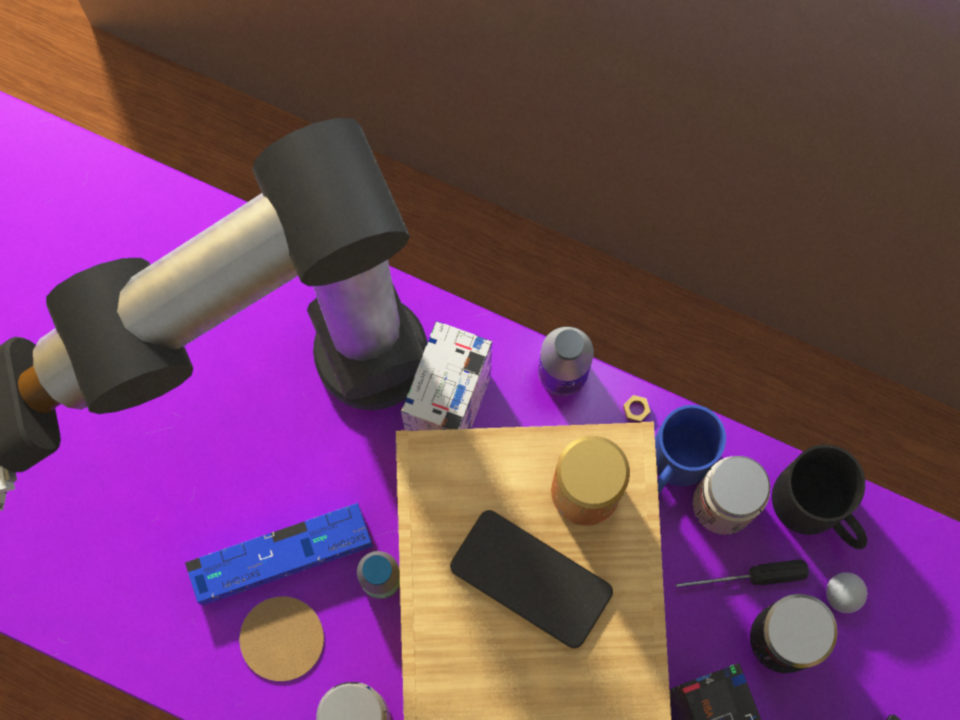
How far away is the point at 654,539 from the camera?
1780 mm

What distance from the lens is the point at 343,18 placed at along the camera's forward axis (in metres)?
2.434

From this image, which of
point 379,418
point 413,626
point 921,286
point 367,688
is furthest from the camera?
point 921,286

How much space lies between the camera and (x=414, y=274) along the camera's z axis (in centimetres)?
288.6

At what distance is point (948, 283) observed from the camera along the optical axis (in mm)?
2360

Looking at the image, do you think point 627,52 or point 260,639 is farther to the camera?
point 627,52

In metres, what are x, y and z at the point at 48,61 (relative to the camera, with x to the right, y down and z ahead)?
(-0.680, -0.470, 2.960)

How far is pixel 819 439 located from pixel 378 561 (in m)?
1.101

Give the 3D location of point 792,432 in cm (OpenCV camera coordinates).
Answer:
(47.1, 10.9, 283.4)

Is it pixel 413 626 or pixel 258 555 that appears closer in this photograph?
pixel 413 626

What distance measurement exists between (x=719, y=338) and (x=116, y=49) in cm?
104.9

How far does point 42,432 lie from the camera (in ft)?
5.381

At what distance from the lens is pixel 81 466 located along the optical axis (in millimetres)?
2036

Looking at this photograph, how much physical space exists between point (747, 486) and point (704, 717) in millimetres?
248

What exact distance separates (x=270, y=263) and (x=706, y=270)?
134.2 cm

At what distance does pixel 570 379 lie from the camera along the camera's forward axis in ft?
6.457

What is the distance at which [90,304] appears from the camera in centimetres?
156.0
